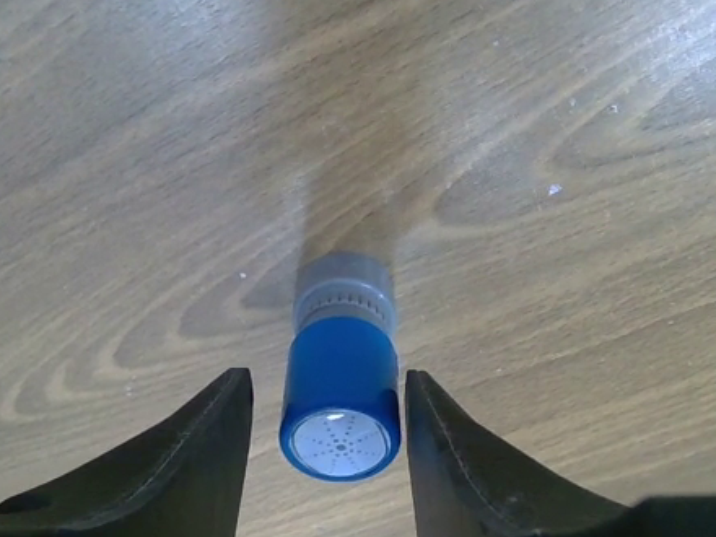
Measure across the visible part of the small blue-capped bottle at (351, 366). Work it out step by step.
Physical size ~ 2.6 cm
Edge pixels: (288, 366), (397, 366)
Apparent size = 397 - 288 = 109 px
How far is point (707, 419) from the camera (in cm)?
22.0
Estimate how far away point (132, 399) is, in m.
0.22
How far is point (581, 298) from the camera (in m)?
0.19
